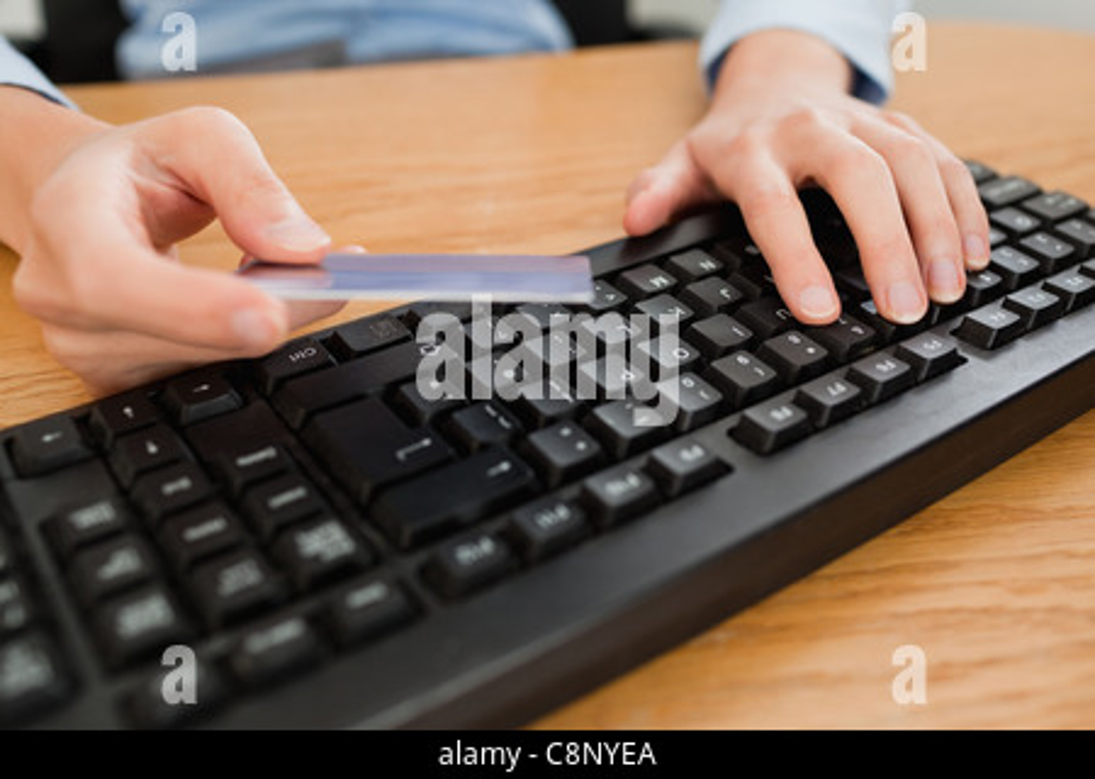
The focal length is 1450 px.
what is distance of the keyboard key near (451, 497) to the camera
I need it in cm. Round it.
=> 31 cm
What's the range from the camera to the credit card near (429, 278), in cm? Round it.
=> 32 cm
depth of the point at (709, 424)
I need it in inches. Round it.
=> 13 in
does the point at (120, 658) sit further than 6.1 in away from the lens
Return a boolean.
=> true
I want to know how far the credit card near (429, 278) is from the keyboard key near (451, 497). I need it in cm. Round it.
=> 5 cm
